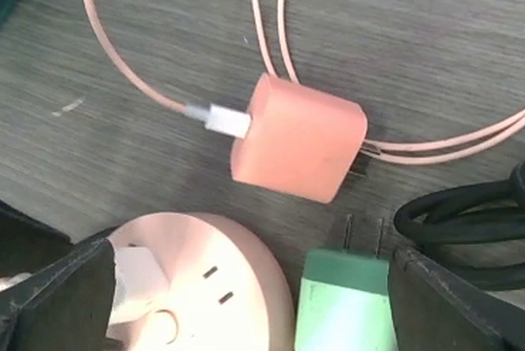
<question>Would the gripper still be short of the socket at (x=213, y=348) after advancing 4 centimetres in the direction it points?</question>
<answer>No.</answer>
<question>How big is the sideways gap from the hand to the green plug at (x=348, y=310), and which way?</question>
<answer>3.8 centimetres right.</answer>
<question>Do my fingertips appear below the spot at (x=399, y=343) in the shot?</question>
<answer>No.</answer>
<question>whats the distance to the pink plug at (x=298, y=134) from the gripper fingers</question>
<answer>Approximately 8.0 centimetres.</answer>
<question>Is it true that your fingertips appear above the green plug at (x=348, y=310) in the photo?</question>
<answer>Yes.</answer>
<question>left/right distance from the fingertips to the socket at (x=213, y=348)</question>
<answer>1.6 centimetres left.</answer>
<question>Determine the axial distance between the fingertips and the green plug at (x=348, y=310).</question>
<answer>Approximately 2.1 centimetres.</answer>
